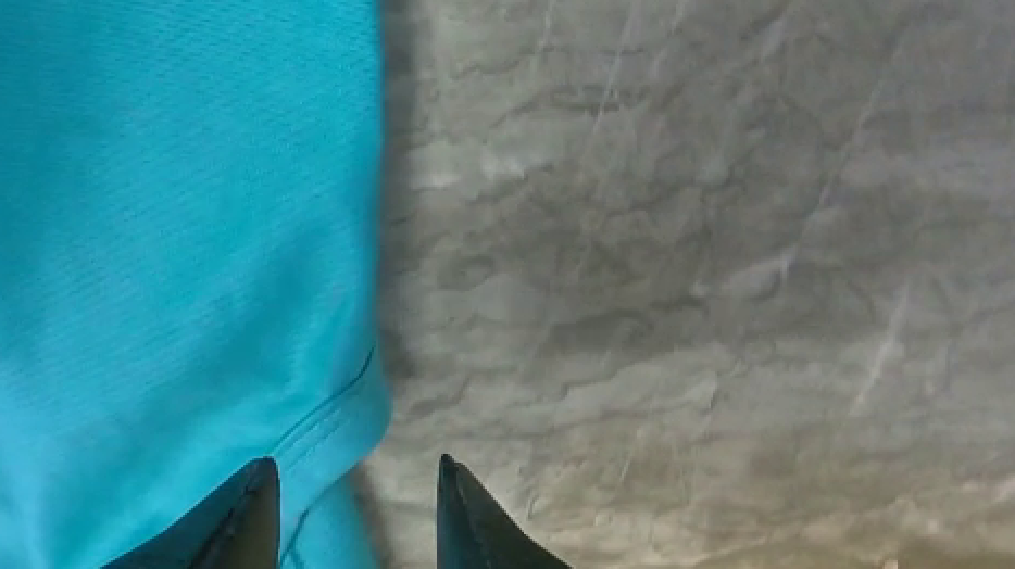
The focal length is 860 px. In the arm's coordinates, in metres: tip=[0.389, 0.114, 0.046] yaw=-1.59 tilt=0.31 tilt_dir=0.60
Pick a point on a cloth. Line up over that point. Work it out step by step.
Cloth: at (27, 122)
Going straight down, the gripper lands at: (386, 378)
Offset right in the picture: about -0.059 m
Offset up in the picture: about 0.054 m
Picture right, in the arm's axes = (cos(yaw), sin(yaw)) = (cos(-1.59), sin(-1.59)) = (-0.019, -1.000)
Picture up, in the arm's axes = (-sin(yaw), cos(yaw)) = (1.000, -0.019)
Move = offset right * picture right + offset up * picture up = -0.059 * (-0.019, -1.000) + 0.054 * (1.000, -0.019) = (0.055, 0.058) m
Target = tip + move = (0.389, 0.114) + (0.055, 0.058) = (0.444, 0.172) m
Distance to move = sqrt(0.055^2 + 0.058^2) = 0.080 m
Already lined up (within 0.02 m)? 0.080 >= 0.02, so no
